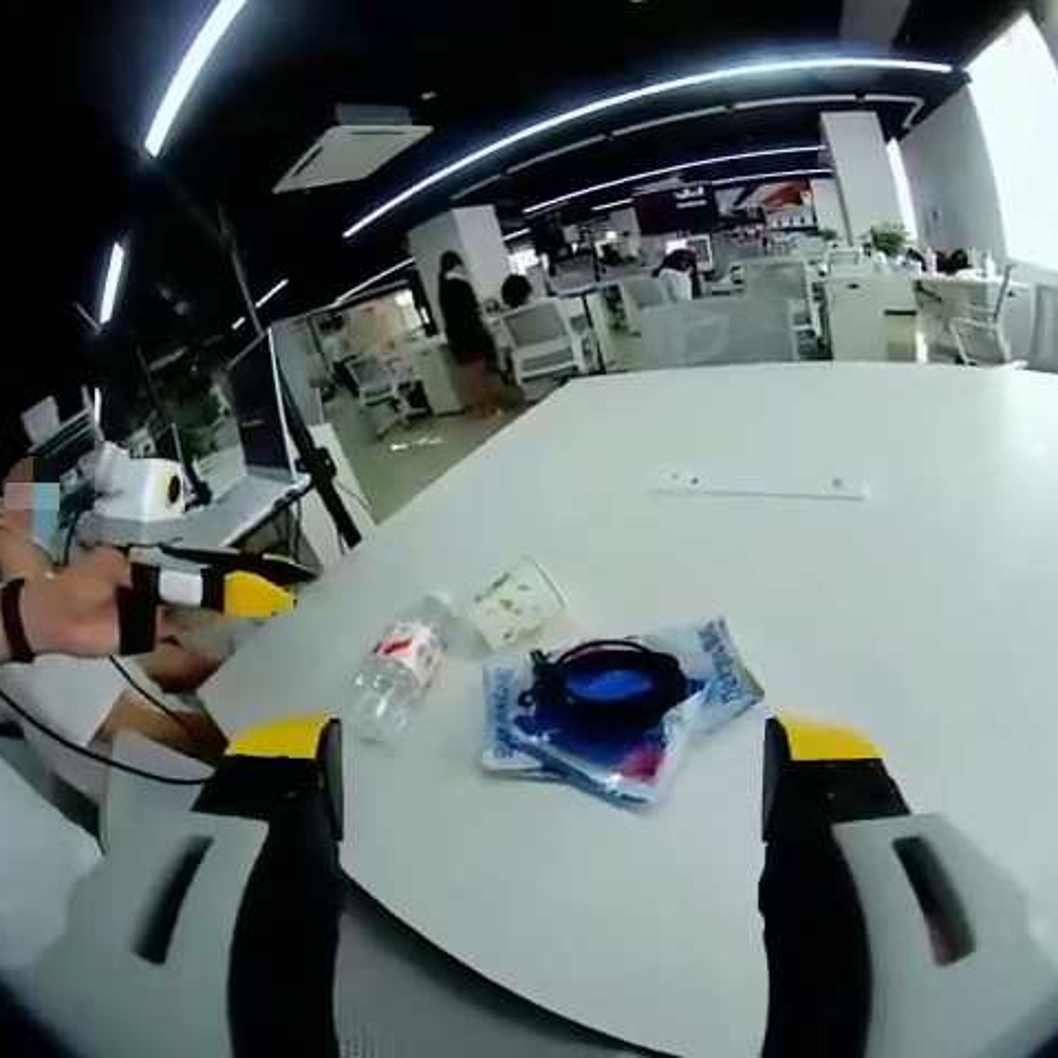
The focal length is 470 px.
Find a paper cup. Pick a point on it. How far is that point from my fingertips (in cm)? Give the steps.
Where the fingertips would meet: at (581, 704), depth ≈ 12.8 cm
Paper cup: at (521, 600), depth ≈ 42.7 cm
Ahead = object depth - fingertip depth = 42.7 - 12.8 = 29.9 cm
Right of the fingertips ≈ -3.1 cm
Down from the fingertips ≈ 2.5 cm
Distance = sqrt(ahead^2 + right^2 + down^2) = sqrt(29.9^2 + (-3.1)^2 + 2.5^2) = 30.2 cm
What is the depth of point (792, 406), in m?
0.754
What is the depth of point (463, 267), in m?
3.711
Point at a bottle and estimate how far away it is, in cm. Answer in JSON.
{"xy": [402, 662], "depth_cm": 39.9}
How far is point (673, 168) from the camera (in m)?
4.437
